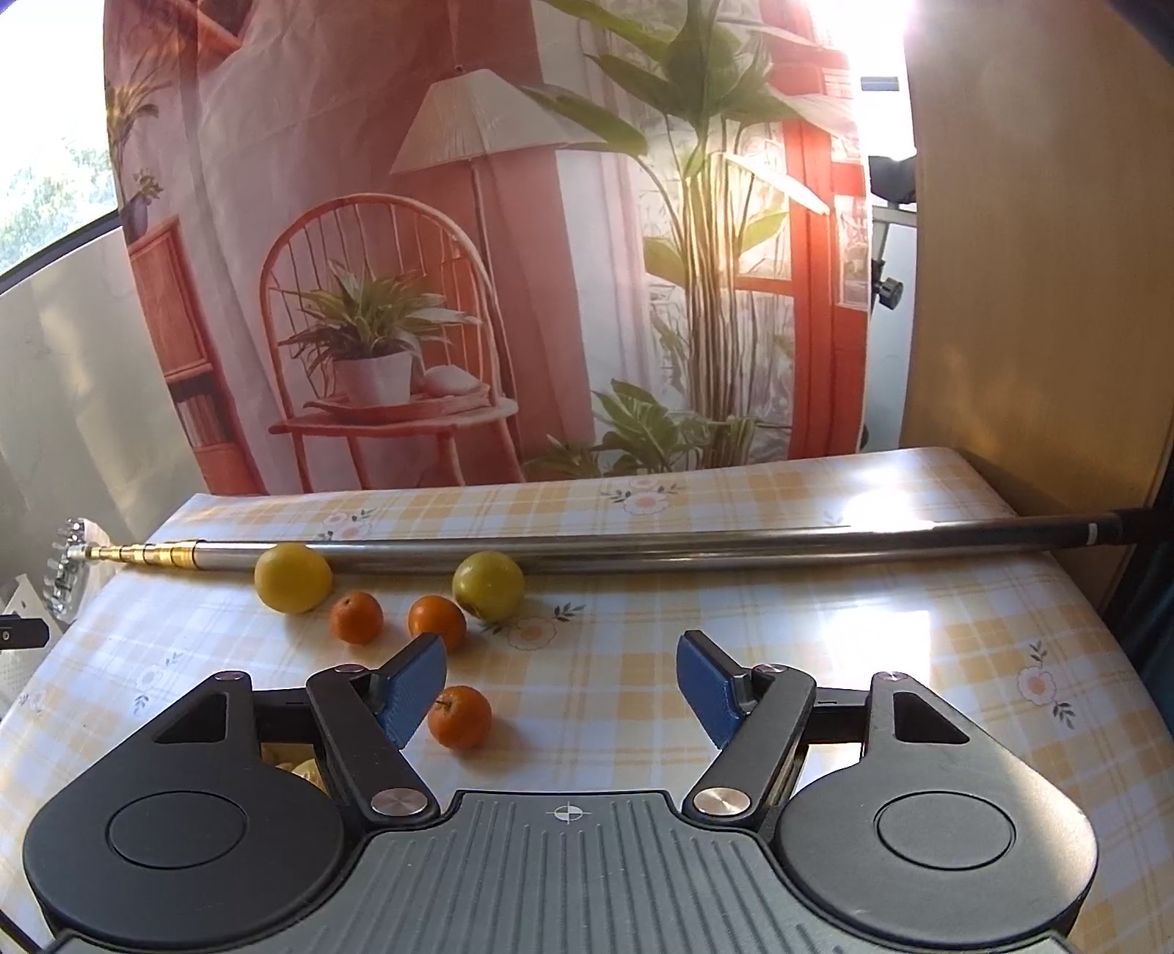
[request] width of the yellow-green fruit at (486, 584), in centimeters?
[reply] About 4.5 centimeters
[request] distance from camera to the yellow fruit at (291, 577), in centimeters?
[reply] About 37.0 centimeters
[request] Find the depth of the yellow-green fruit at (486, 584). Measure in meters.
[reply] About 0.340 meters
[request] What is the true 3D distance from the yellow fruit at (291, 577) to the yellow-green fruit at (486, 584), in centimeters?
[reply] About 15.6 centimeters
